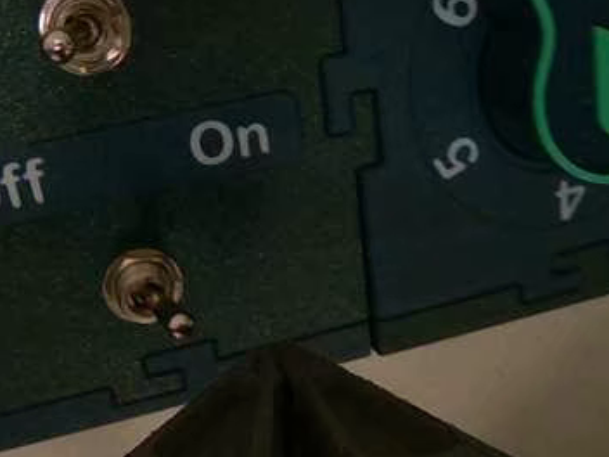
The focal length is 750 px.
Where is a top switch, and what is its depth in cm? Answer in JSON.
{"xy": [82, 26], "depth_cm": 13.9}
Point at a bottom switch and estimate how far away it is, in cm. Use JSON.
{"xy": [149, 291], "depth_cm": 15.7}
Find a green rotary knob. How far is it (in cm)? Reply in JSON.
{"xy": [606, 40], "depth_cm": 14.0}
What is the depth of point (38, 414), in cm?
16.7
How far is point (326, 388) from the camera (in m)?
0.114
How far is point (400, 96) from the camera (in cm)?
15.8
